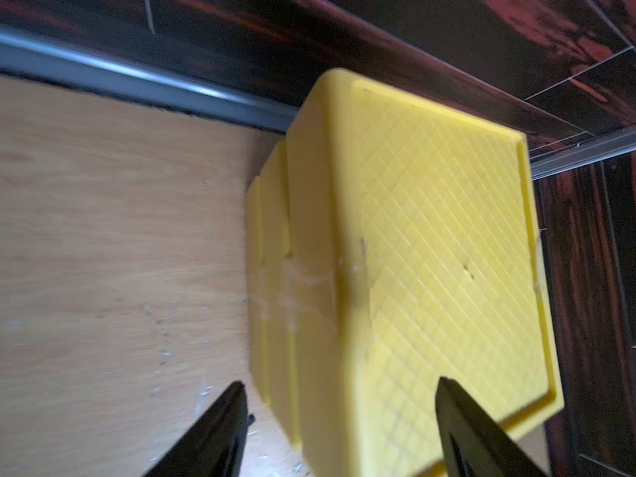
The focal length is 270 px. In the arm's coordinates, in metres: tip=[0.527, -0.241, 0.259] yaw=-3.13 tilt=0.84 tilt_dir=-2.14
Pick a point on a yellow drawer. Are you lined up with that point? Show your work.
Yellow drawer: at (396, 280)
Spot straight below the gripper: (225, 331)
Offset right in the picture ≈ 0.041 m
Offset up in the picture ≈ 0.040 m
Picture right, in the arm's axes = (cos(yaw), sin(yaw)) = (cos(-3.13), sin(-3.13)) = (-1.000, -0.012)
Picture up, in the arm's axes = (-sin(yaw), cos(yaw)) = (0.012, -1.000)
Move = offset right × picture right + offset up × picture up = 0.041 × (-1.000, -0.012) + 0.040 × (0.012, -1.000) = (-0.041, -0.040) m
New position = tip + move = (0.527, -0.241) + (-0.041, -0.040) = (0.486, -0.281) m
Length of the move = √((-0.041)² + (-0.040)²) = 0.057 m
Lined up (within 0.02 m)? 0.057 ≥ 0.02, so no
